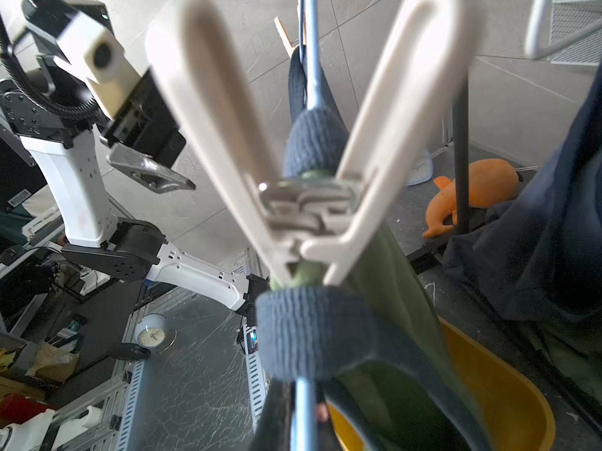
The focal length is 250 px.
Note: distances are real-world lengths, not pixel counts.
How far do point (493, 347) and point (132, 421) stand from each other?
82.8cm

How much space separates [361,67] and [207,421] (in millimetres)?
899

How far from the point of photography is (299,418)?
0.203 feet

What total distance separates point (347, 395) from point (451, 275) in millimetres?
514

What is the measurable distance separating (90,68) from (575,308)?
0.428m

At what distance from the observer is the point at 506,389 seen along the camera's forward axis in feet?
1.211

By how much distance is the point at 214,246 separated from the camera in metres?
0.859

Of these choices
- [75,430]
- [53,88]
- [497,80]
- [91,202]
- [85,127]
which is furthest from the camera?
[75,430]

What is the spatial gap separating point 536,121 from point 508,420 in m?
0.599

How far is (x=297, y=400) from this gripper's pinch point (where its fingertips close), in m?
0.031

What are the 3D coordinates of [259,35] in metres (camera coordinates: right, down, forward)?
(-0.096, -0.413, 0.589)

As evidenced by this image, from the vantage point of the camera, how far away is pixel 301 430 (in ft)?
0.202

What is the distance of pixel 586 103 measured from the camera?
0.150 m

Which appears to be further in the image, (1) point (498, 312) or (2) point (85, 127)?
(1) point (498, 312)

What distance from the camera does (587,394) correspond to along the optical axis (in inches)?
14.10

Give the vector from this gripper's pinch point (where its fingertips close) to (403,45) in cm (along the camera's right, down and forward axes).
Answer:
(1.8, -8.1, -5.0)

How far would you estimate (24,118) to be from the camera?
0.296 meters

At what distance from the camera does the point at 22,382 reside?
72.05 inches

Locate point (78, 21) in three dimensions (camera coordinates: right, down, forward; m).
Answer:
(-0.163, -0.140, 0.184)

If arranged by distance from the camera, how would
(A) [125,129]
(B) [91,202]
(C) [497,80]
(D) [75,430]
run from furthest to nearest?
(D) [75,430] > (C) [497,80] > (B) [91,202] > (A) [125,129]

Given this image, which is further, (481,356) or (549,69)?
(549,69)

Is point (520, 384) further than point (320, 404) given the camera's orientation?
Yes

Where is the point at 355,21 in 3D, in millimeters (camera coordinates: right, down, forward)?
(135, -473, 630)

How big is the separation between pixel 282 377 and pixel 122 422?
853 mm

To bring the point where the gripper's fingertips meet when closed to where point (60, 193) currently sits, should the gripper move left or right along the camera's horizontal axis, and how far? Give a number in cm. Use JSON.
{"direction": "left", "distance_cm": 35.1}

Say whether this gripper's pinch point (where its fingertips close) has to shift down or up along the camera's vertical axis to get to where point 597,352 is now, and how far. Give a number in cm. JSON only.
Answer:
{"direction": "down", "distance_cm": 11.5}

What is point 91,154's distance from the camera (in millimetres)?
362
